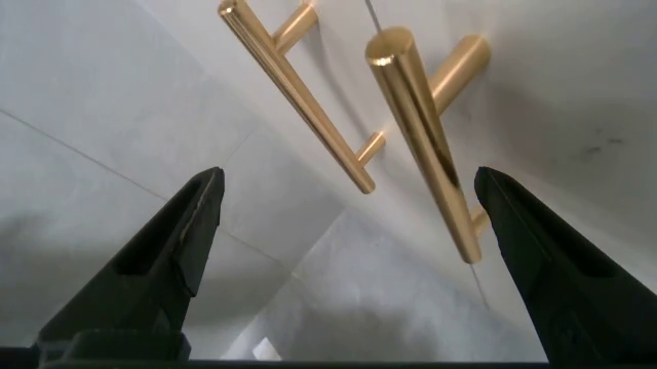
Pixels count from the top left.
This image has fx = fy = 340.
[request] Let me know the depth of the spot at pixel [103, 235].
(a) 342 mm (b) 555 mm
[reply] b
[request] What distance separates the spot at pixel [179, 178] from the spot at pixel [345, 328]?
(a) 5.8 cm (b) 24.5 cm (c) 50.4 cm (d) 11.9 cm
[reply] c
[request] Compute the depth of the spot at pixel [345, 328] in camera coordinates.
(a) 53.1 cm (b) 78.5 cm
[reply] b
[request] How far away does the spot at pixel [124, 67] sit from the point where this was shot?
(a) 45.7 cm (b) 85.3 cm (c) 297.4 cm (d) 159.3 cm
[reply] a
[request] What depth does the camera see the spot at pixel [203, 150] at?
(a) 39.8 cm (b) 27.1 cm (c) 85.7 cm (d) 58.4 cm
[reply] d
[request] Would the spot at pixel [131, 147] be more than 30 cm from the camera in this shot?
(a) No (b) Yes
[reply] b
